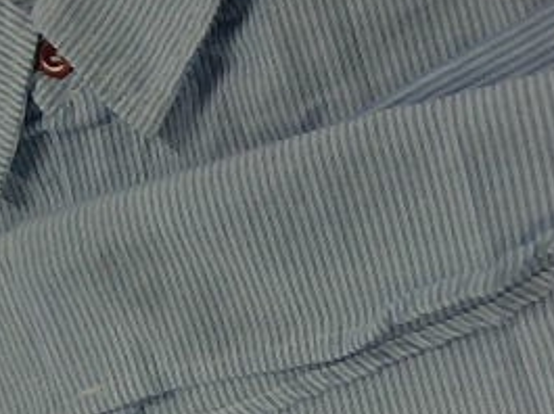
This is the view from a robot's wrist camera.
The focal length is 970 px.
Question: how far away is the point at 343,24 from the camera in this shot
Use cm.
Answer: 26.1cm

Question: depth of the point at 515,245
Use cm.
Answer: 26.6cm

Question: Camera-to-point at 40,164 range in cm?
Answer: 28.9cm

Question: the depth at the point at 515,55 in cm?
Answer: 25.6cm

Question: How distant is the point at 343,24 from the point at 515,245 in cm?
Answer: 7.6cm

